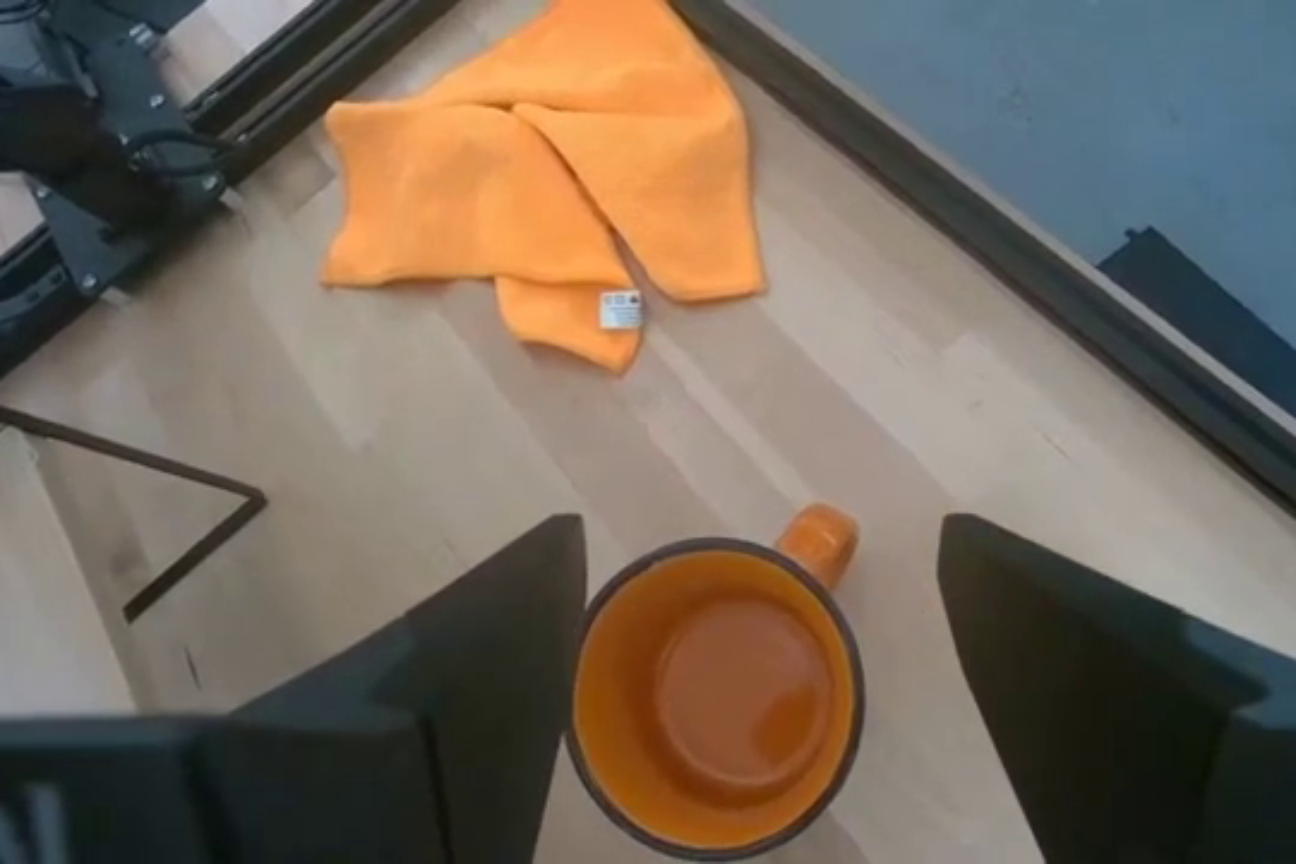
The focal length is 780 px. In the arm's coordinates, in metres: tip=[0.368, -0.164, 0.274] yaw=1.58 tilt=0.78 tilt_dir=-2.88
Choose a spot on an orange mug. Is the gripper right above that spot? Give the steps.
Orange mug: pixel (716, 692)
Spot straight below the gripper: (841, 674)
Gap right in the picture ≈ -0.061 m
Gap up in the picture ≈ 0.000 m
Picture right, in the arm's axes = (cos(yaw), sin(yaw)) = (cos(1.58), sin(1.58)) = (-0.009, 1.000)
Picture up, in the arm's axes = (-sin(yaw), cos(yaw)) = (-1.000, -0.009)
Move = gap right * picture right + gap up * picture up = -0.061 * (-0.009, 1.000) + 0.000 * (-1.000, -0.009) = (0.001, -0.061) m
Target = tip + move = (0.368, -0.164) + (0.001, -0.061) = (0.369, -0.225) m
Distance to move = sqrt(0.001^2 + (-0.061)^2) = 0.061 m
Lined up (within 0.02 m)? 0.061 >= 0.02, so no
